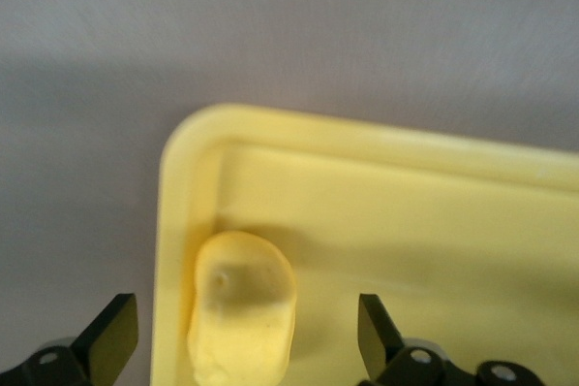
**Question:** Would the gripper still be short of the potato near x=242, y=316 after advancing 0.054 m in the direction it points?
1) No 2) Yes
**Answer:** 1) No

